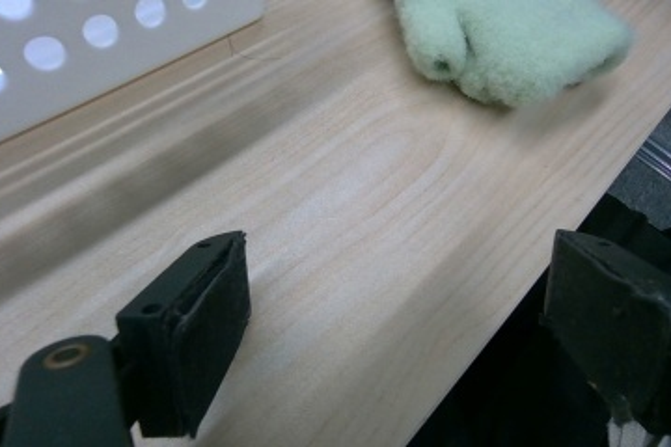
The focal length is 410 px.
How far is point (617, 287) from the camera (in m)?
0.072
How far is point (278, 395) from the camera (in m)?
0.097
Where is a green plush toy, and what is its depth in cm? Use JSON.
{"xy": [517, 49], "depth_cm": 13.5}
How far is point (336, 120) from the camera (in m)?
0.138
